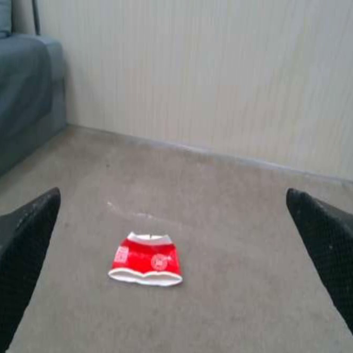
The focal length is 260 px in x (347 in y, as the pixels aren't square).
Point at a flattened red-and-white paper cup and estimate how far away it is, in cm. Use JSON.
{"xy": [146, 260], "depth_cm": 62.3}
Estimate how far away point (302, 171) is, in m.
1.034
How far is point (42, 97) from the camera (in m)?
1.002
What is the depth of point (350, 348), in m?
0.498
